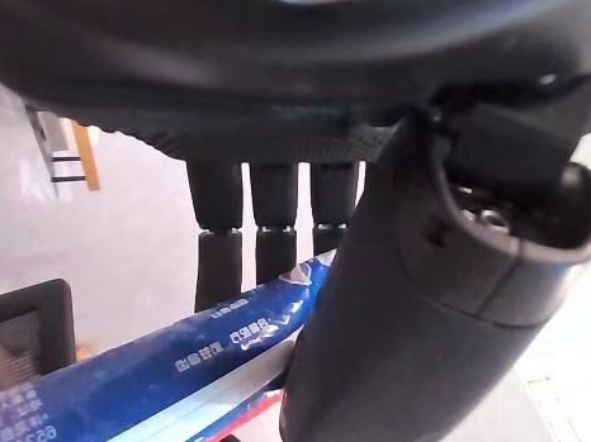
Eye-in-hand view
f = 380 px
[request] What's the distance from my viewpoint to the spot at pixel x=395, y=407?
[reply] 6.3 centimeters.
[request] How far off is the spot at pixel x=189, y=422 from whoever took this picture?
[reply] 8.1 centimeters.
[request] Quick one: depth of the spot at pixel x=48, y=51?
[reply] 5.3 centimeters.
[request] Can you estimate how far the spot at pixel x=155, y=427 is from the spot at pixel x=395, y=407?
[reply] 5.0 centimeters.
